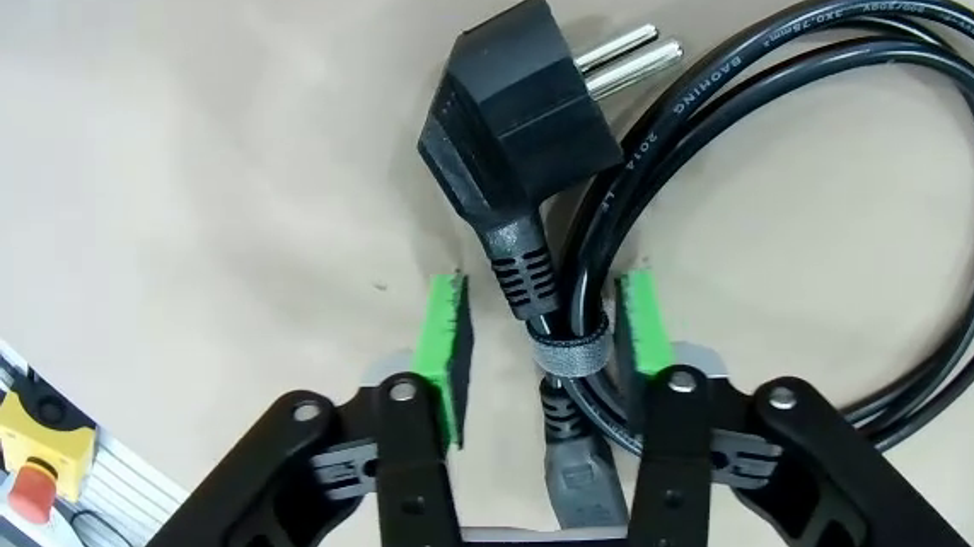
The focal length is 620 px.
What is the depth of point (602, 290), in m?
0.158
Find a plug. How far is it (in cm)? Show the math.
Location: (517, 132)
Opposite edges: (433, 98), (591, 175)
Size in the image = √((591 − 433)² + (175 − 98)²) = 176 px
Actual size ≈ 3.4 cm
Distance from the camera = focal length × actual size / size in the image = 620 × 3.4 / 176 = 12.0 cm
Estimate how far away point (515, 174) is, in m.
0.117
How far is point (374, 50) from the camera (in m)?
0.133
